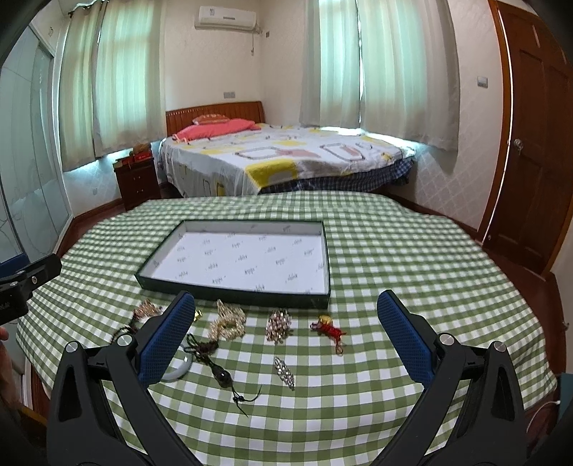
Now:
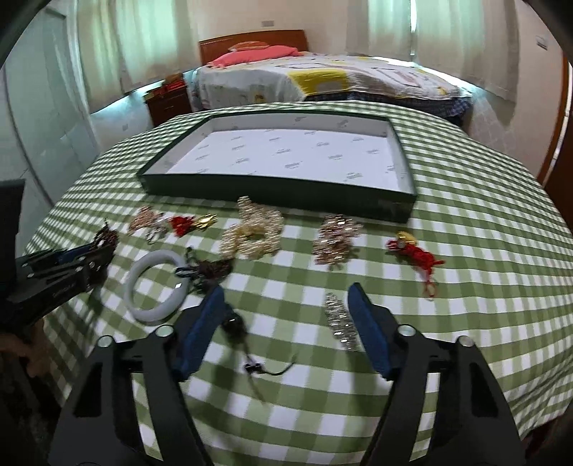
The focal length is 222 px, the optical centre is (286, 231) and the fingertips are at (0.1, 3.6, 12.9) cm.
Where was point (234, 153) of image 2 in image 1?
[206, 258]
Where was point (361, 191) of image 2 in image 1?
[293, 296]
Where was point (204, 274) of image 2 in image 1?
[202, 350]
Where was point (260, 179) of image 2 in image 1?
[229, 291]
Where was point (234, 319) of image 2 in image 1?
[224, 373]
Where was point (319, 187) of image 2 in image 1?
[266, 295]
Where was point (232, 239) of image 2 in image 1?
[215, 328]
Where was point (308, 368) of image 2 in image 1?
[268, 396]
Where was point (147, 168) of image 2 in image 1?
[142, 269]
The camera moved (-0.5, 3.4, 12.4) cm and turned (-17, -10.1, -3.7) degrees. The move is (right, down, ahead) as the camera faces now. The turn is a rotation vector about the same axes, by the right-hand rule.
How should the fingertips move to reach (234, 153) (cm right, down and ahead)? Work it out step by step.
Match in image 1: (206, 258)
Lens distortion: too large to triangulate
Depth by eye ~ 30.7 cm
Right of the camera ~ -7.8 cm
Down from the camera ~ -11.5 cm
From the fingertips = (right, down, depth) - fingertips = (-7.8, -11.5, 30.7) - (0.1, 3.6, 12.9) = (-7.9, -15.1, 17.8) cm
Between the fingers? no
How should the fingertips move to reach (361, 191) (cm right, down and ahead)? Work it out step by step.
Match in image 1: (293, 296)
Lens distortion: too large to triangulate
Depth by eye ~ 17.5 cm
Right of the camera ~ 6.3 cm
Down from the camera ~ -3.3 cm
From the fingertips = (right, down, depth) - fingertips = (6.3, -3.3, 17.5) - (0.1, 3.6, 12.9) = (6.2, -6.9, 4.6) cm
Between the fingers? no
